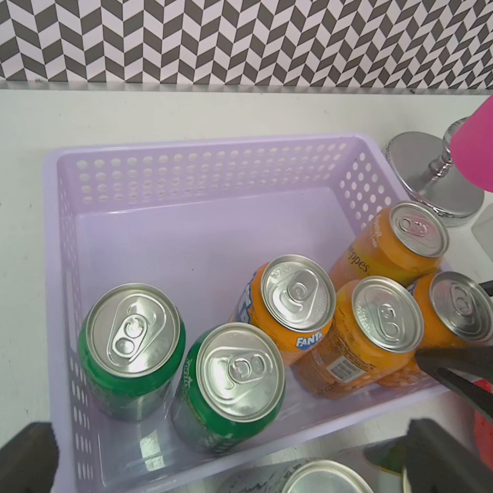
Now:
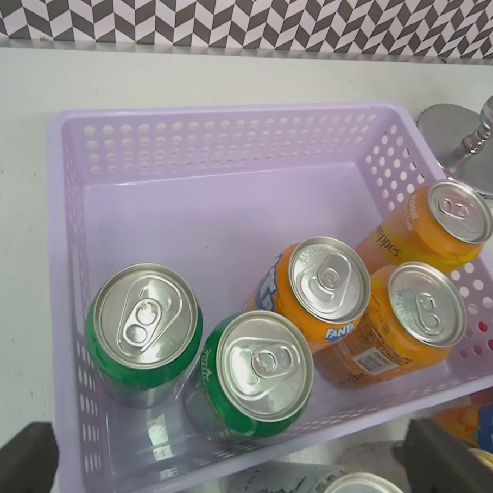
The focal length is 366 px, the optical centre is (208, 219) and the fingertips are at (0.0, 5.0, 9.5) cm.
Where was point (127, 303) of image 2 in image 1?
[116, 319]
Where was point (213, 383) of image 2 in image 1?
[194, 390]
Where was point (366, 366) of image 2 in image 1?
[338, 374]
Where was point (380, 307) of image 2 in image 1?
[345, 318]
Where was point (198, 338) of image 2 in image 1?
[181, 350]
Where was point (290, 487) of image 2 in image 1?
[264, 480]
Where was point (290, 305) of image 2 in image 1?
[263, 317]
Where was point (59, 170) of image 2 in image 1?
[54, 201]
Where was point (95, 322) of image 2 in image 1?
[87, 337]
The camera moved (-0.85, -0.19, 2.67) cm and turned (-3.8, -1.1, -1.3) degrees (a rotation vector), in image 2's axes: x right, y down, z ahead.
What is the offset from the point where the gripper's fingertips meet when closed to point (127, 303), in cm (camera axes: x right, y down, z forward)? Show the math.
In image 1: (116, 319)
Lens distortion: small, but non-square pixels can throw off triangulation
Depth ≈ 19.5 cm
Right of the camera ≈ -4.3 cm
Down from the camera ≈ 4.2 cm
From the fingertips = (right, down, depth) - fingertips = (-4.3, 4.2, 19.5) - (0.0, 5.0, 9.5) = (-4.3, -0.8, 10.0) cm
Would closing now pinch that exact spot? no
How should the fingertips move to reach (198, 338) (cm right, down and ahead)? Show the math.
In image 1: (181, 350)
Lens distortion: small, but non-square pixels can throw off triangulation
Depth ≈ 20.6 cm
Right of the camera ≈ -0.5 cm
Down from the camera ≈ 6.3 cm
From the fingertips = (right, down, depth) - fingertips = (-0.5, 6.3, 20.6) - (0.0, 5.0, 9.5) = (-0.5, 1.3, 11.1) cm
Would closing now pinch that exact spot? no
